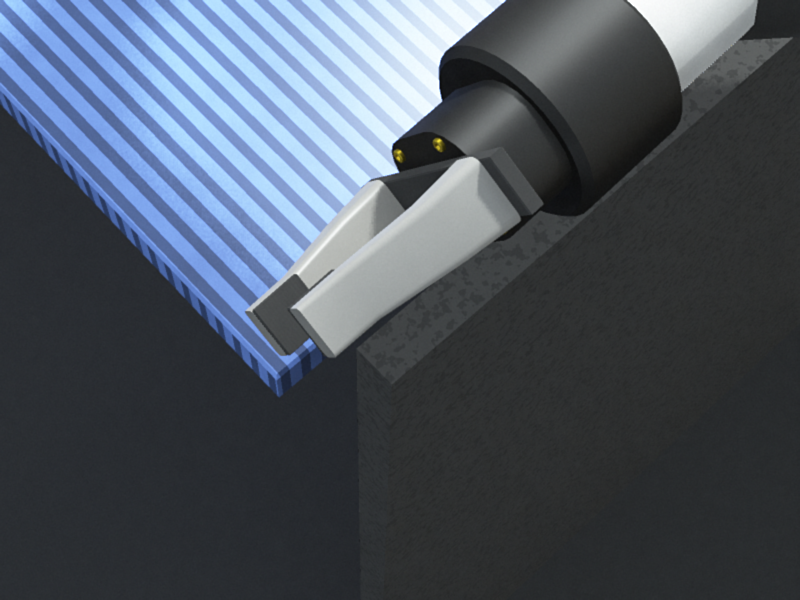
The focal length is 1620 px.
1. In this picture, how far from the camera is pixel <311, 226> (mm)? A rough figure will do. Digits only.
862
2. I'd like the distance from the camera to pixel <454, 239>. [mm] A rough figure will do. Digits only.
498
3. Between pixel <187, 399> and pixel <661, 162>, which is at greater depth?
pixel <187, 399>
4. I want to know how far pixel <470, 181> is from the camera. [mm] A rough figure will do. Digits only.
498
5. Does pixel <2, 324> lie beyond 4000 millimetres of the camera? Answer yes or no.
No
6. Work out how far pixel <743, 12> is from the camera's viewpoint. [mm] A rough figure will do. Digits only.
566
